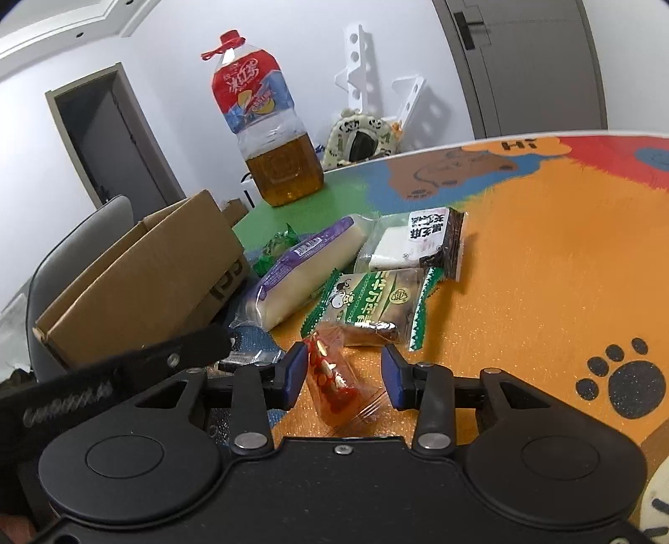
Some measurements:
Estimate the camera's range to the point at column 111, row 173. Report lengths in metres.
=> 2.271 m
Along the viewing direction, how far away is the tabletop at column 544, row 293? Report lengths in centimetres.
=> 16.0 cm
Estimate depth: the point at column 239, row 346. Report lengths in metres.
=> 0.226 m
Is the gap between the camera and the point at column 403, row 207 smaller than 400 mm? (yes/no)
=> Yes
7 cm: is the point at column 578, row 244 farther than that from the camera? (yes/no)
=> Yes
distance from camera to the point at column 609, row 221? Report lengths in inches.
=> 7.0 in
